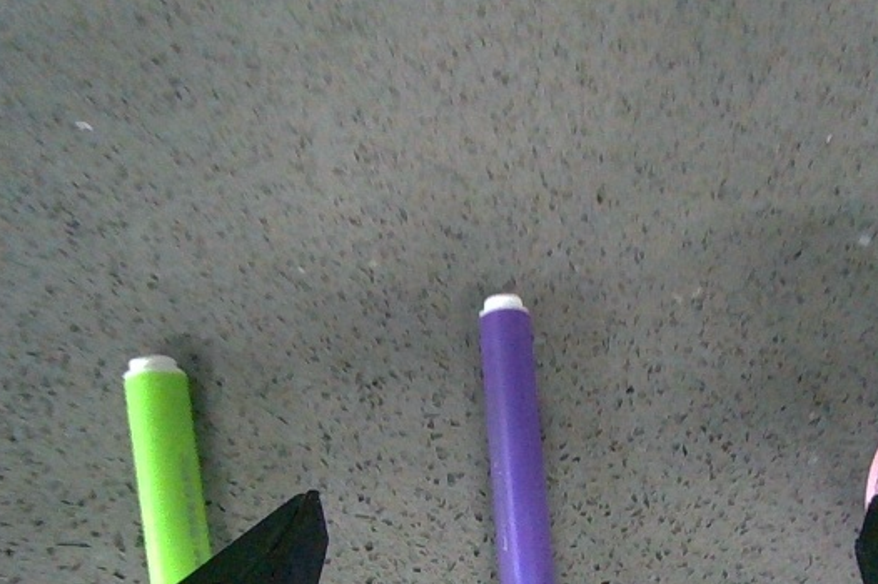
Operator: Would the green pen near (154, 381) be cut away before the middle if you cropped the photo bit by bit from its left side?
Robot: Yes.
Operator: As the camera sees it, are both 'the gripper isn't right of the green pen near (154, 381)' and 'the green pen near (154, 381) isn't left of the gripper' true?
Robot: No.
